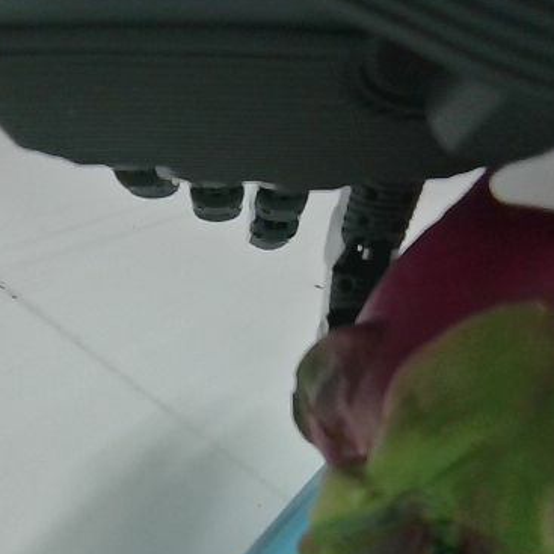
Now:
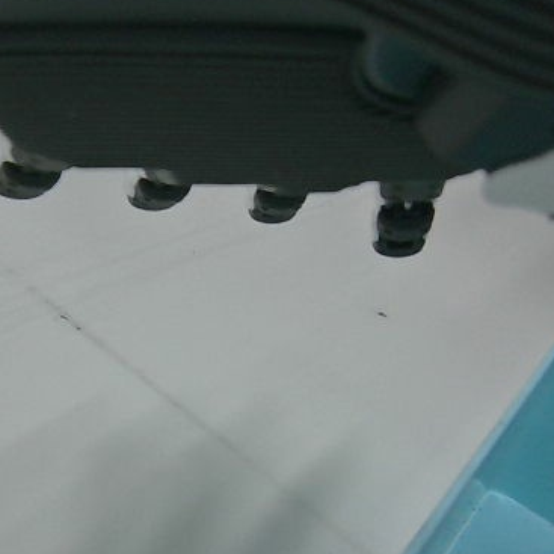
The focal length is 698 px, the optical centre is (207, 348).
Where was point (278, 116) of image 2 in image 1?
on the gripper
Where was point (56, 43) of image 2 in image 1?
on the gripper
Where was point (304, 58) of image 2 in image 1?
on the gripper
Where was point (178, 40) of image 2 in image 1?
on the gripper
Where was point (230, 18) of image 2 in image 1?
on the gripper
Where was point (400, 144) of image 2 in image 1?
on the gripper
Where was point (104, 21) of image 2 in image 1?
on the gripper
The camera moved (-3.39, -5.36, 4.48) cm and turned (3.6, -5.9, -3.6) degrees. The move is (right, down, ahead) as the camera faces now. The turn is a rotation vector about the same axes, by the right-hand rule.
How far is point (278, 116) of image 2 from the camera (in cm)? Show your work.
Match in image 1: it moves with the camera, so can't triangulate
Depth by eye ≈ 9.1 cm
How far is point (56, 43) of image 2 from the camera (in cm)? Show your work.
Match in image 1: it moves with the camera, so can't triangulate
Depth by eye ≈ 8.3 cm
